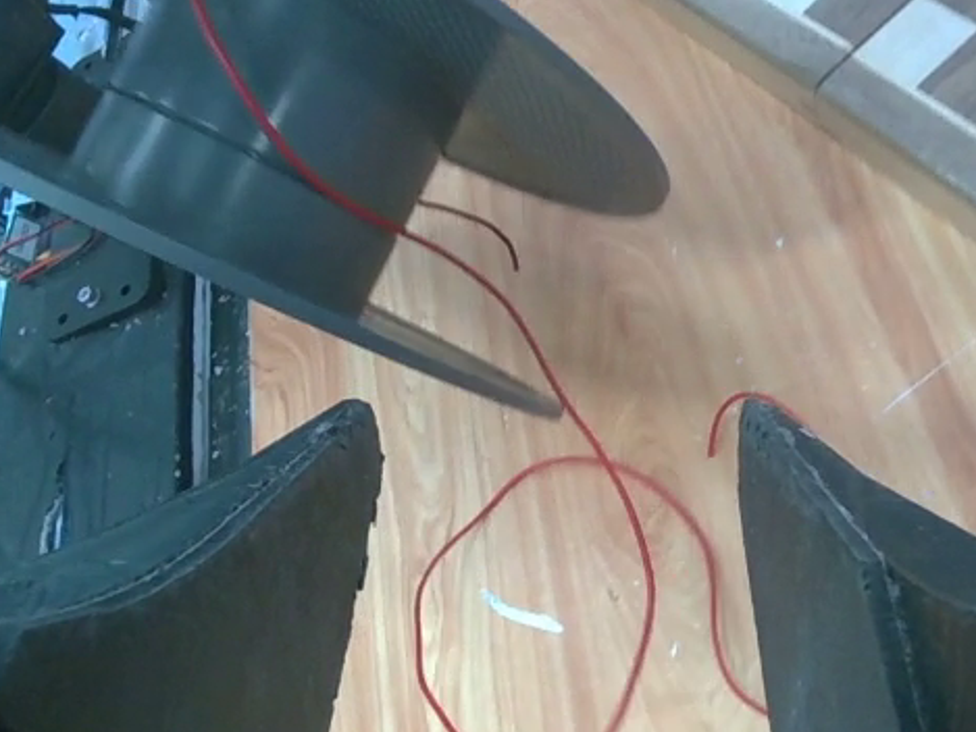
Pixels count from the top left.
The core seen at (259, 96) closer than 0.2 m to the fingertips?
yes

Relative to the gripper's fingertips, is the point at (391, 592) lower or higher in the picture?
lower

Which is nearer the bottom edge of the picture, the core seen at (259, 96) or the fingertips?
the fingertips

